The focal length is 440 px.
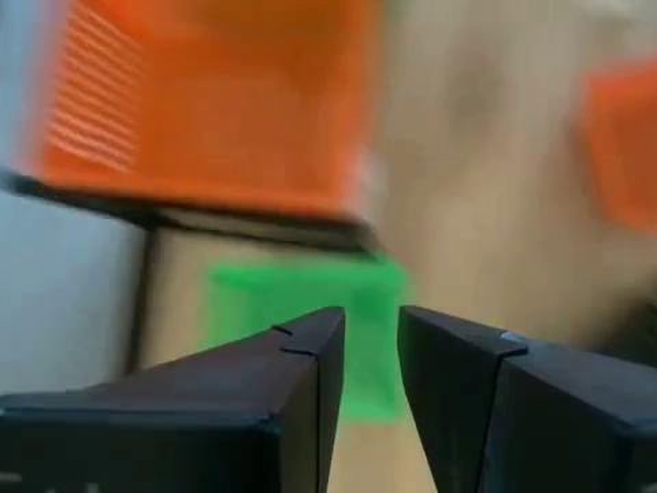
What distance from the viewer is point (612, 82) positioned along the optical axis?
325 mm

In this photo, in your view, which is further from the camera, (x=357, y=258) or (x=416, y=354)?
(x=357, y=258)

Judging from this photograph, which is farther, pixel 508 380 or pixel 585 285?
pixel 585 285

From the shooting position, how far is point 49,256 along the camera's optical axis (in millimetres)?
1153

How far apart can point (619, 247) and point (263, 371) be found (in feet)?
1.243

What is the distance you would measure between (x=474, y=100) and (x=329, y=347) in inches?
14.07

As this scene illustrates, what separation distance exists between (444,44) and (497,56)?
0.047 m

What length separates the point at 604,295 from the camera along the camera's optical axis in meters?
0.347

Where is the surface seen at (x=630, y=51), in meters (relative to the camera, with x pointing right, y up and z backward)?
(0.248, 0.160, -0.359)

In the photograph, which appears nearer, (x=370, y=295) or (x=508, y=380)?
(x=508, y=380)

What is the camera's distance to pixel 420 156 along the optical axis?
0.381 metres

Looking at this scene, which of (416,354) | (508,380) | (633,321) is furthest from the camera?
(633,321)

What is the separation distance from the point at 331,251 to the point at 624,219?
0.236 metres

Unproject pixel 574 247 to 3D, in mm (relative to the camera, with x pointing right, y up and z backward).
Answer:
(198, -1, -354)

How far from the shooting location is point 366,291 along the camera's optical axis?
375 millimetres

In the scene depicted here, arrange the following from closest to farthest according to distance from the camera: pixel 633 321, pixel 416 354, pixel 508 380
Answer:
1. pixel 508 380
2. pixel 416 354
3. pixel 633 321

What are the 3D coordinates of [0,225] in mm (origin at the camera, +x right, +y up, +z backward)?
(-893, 57, -1202)

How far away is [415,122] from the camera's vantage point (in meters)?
0.384

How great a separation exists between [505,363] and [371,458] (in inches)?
13.48

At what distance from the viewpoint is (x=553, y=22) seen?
1.219 ft

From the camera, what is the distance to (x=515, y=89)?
0.372m

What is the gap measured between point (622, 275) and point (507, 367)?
13.91 inches

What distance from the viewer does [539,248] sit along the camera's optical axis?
358 millimetres
